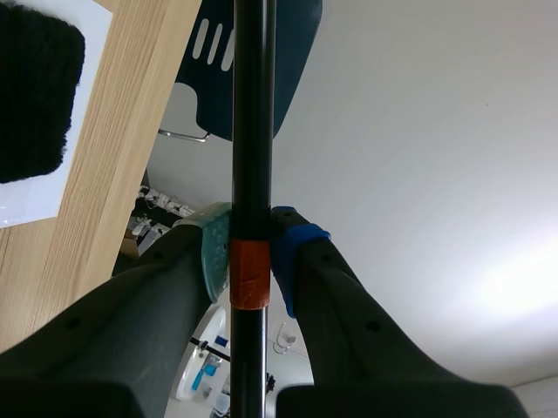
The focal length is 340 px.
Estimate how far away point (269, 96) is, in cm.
10.8
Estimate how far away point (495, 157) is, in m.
1.154
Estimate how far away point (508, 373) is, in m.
1.909
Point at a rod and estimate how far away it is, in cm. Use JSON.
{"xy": [251, 131], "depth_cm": 10.7}
